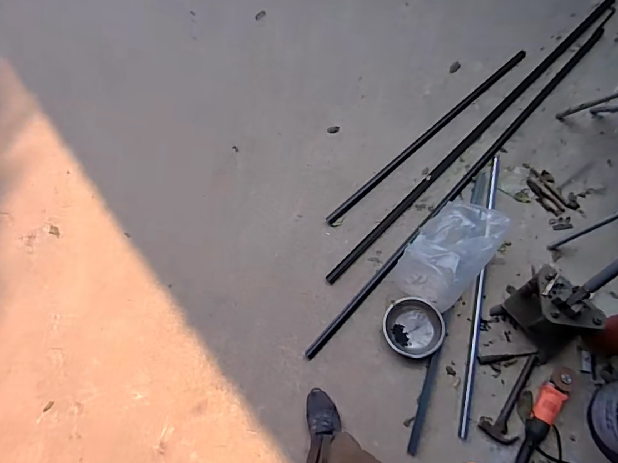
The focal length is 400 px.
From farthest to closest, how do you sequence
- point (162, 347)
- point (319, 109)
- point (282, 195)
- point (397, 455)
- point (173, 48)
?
point (173, 48), point (319, 109), point (282, 195), point (162, 347), point (397, 455)

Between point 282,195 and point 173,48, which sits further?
point 173,48

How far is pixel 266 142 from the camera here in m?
1.763

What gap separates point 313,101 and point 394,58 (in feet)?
1.436

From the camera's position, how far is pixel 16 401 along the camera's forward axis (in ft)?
4.491

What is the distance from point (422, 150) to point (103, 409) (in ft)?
5.053

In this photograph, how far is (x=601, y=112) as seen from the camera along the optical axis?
163.9 cm

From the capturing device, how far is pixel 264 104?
1.893 meters

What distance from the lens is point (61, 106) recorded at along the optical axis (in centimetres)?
200.6

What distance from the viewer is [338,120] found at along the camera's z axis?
180.5 cm

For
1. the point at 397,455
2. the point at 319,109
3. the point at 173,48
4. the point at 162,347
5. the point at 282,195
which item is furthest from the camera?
the point at 173,48

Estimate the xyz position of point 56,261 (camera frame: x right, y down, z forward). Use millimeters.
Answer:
(-1000, 118, 1583)

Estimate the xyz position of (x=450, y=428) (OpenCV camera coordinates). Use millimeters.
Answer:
(455, 634, 1292)

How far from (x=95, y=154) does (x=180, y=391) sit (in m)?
1.289

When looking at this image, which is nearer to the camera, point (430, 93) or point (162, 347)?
point (162, 347)

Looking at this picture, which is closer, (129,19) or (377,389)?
(377,389)

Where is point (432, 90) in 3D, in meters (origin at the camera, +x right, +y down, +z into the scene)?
(0.547, -0.622, 1.778)

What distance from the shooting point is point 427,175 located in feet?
5.362

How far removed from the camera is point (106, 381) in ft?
4.635

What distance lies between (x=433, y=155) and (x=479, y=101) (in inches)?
13.98

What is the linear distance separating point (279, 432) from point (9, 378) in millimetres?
973

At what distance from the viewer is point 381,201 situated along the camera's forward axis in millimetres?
1615

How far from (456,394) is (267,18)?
1914mm
